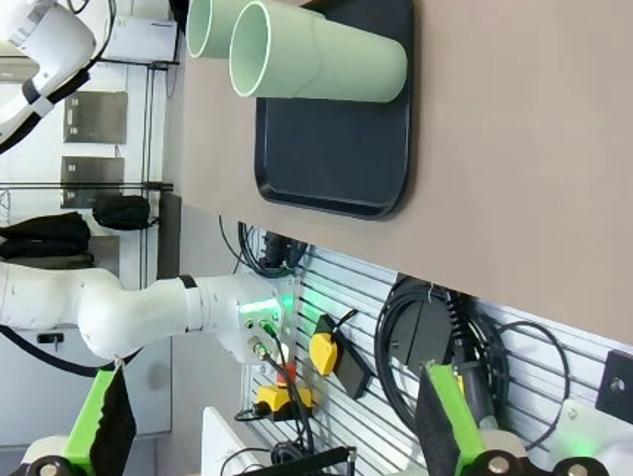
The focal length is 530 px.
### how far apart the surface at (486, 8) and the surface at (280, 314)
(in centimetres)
71.7

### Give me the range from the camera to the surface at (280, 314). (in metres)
1.005

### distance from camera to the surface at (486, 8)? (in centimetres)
41.4

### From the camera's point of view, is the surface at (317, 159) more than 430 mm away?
Yes.

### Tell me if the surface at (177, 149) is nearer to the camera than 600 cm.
Yes.

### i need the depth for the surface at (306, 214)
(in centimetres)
67.8

